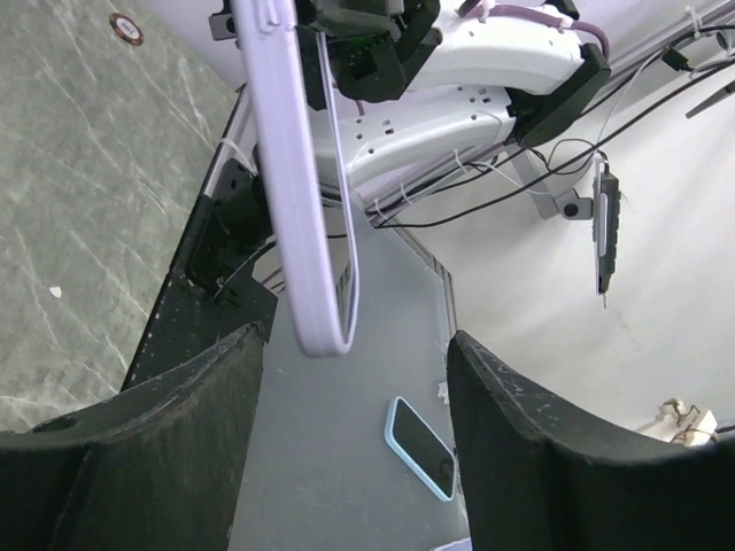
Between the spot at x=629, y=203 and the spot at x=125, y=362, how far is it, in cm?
110.6

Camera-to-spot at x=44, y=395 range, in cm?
33.5

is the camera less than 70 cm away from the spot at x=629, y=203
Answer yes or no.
no

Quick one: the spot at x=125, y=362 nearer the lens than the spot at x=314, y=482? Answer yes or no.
yes

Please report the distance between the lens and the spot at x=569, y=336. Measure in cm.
154.3

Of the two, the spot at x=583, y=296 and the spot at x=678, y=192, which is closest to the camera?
spot at x=678, y=192

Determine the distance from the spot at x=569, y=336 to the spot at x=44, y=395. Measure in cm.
148.3

